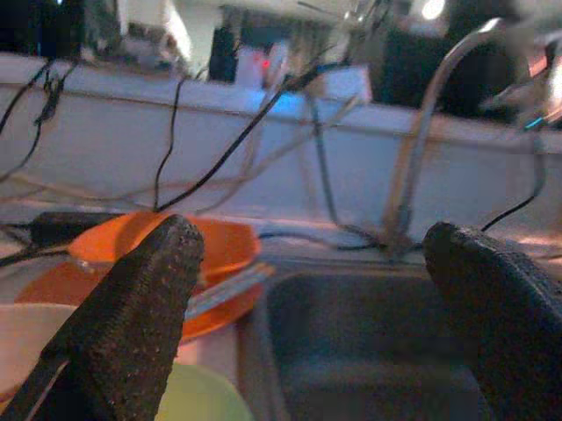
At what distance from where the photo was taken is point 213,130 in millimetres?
503

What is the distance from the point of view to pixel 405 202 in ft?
1.802

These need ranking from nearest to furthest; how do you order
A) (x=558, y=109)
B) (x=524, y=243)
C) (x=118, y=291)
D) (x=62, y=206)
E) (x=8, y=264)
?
(x=118, y=291) → (x=558, y=109) → (x=8, y=264) → (x=62, y=206) → (x=524, y=243)

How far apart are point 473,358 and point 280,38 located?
0.547 metres

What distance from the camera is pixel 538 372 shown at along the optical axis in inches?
2.37

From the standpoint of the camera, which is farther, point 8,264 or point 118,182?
point 118,182

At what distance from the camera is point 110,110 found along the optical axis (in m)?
0.477

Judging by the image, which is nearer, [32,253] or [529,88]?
[529,88]

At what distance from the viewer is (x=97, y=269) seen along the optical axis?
30.8 centimetres

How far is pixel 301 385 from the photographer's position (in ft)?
1.620

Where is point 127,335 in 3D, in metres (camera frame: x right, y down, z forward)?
(-0.027, 0.021, 0.061)

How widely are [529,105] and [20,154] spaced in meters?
0.612

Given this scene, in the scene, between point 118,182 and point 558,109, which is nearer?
point 558,109

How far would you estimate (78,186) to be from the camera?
0.498m

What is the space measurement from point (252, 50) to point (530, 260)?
54.3cm

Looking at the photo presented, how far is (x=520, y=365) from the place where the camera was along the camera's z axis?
0.064 metres

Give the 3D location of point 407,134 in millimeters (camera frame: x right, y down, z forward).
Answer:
(194, -121, 545)

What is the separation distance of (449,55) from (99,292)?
51.1 centimetres

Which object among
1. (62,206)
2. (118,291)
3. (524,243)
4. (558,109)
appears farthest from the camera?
(524,243)

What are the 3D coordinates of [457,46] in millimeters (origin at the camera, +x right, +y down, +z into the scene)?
(222, -210, 442)

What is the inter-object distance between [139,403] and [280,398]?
226 millimetres

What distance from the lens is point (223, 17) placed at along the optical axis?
0.532m

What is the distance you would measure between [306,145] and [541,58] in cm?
29.6
